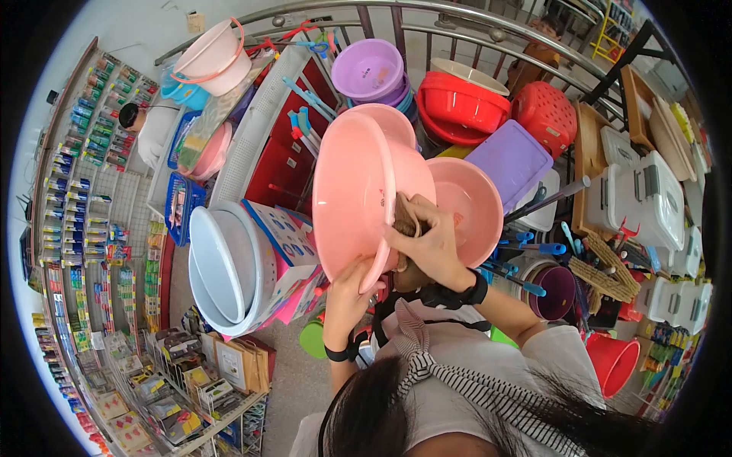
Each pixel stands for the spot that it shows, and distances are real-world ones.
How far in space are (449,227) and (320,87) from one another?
1251 millimetres

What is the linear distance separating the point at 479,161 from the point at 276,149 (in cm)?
92.6

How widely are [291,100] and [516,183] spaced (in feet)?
3.553

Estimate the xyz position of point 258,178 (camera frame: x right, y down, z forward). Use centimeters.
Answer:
(-50.6, -22.4, 102.3)

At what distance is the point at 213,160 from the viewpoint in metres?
0.776

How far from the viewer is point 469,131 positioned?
2.769ft

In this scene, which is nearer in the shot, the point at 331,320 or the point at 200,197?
the point at 331,320

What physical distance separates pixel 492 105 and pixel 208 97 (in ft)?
4.223

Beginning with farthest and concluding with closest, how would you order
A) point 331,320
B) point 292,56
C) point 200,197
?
point 292,56 > point 200,197 > point 331,320

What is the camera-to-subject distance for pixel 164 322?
1648 millimetres

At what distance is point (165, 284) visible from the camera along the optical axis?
5.452 feet

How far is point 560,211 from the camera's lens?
2.641 feet

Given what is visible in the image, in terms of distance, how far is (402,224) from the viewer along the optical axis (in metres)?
0.285

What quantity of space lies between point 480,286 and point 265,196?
1094 mm

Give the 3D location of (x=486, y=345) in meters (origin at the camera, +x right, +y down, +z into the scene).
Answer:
(0.169, 0.164, 0.258)

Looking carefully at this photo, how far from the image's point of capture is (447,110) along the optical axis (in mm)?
773

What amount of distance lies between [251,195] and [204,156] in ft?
1.015

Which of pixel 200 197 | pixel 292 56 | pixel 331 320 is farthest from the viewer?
pixel 292 56

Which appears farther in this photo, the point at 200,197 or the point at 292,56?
the point at 292,56

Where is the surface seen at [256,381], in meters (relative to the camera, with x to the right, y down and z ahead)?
(-0.751, 1.089, 1.232)

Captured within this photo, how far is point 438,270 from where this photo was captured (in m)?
0.279

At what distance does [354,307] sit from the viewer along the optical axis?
1.154 ft

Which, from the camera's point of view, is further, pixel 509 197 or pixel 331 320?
pixel 509 197
